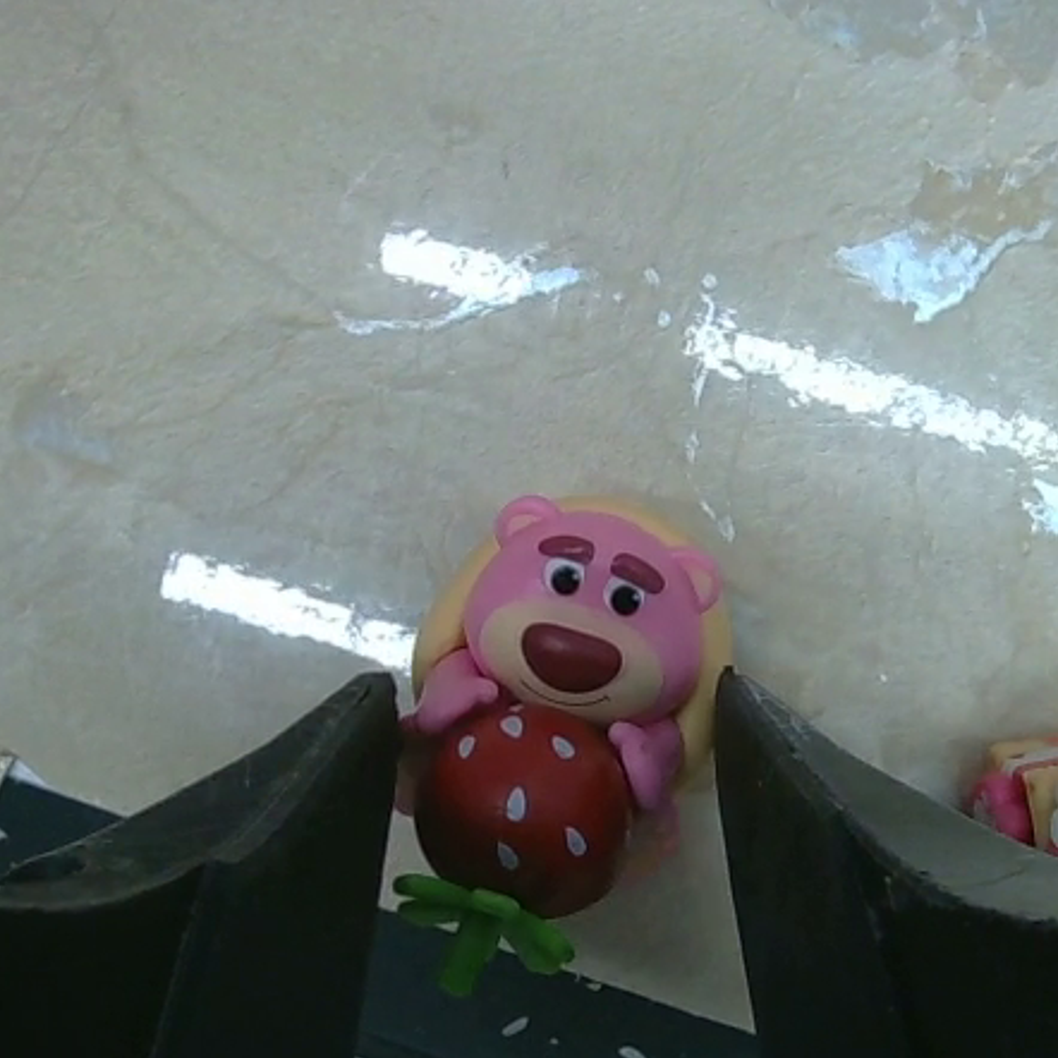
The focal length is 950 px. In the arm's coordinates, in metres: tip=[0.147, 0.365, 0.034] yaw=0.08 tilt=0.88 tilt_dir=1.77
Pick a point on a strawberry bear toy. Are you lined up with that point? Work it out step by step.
Strawberry bear toy: at (575, 647)
Spot straight below the gripper: (556, 697)
Error right in the picture ≈ 0.006 m
Error up in the picture ≈ 0.010 m
Picture right, in the arm's axes = (cos(yaw), sin(yaw)) = (cos(0.08), sin(0.08)) = (0.997, 0.080)
Picture up, in the arm's axes = (-sin(yaw), cos(yaw)) = (-0.080, 0.997)
Move = error right · picture right + error up · picture up = 0.006 · (0.997, 0.080) + 0.010 · (-0.080, 0.997) = (0.005, 0.010) m
Target = tip + move = (0.147, 0.365) + (0.005, 0.010) = (0.152, 0.375) m
Length of the move = √(0.005² + 0.010²) = 0.011 m
Lined up (within 0.02 m)? 0.011 < 0.02, so yes
